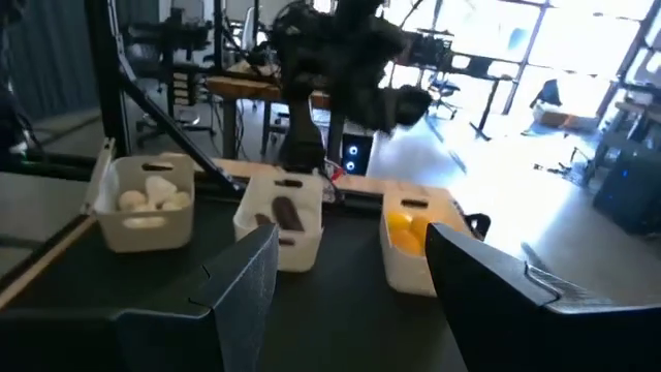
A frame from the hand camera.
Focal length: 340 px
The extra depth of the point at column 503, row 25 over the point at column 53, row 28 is 1.50 meters.
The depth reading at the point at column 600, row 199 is 3.09 meters.
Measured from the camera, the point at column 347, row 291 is 0.53 meters away.
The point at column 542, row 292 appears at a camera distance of 0.06 meters.
